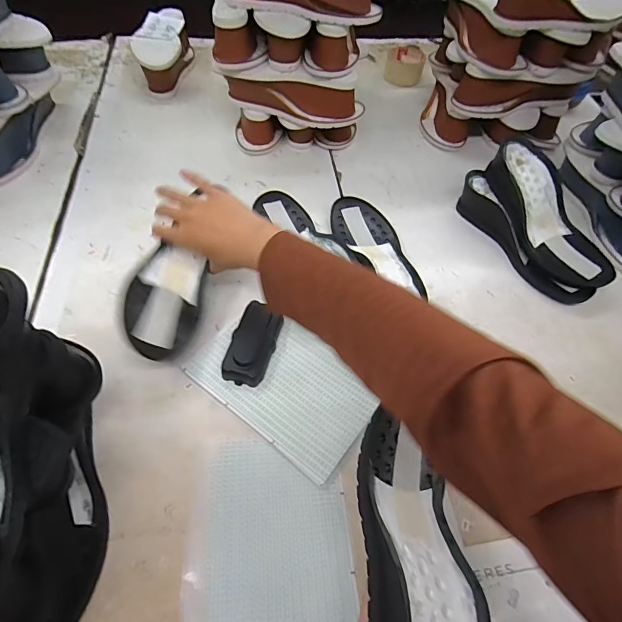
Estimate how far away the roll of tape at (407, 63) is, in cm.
91.0
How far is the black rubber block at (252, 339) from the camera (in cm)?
48.3
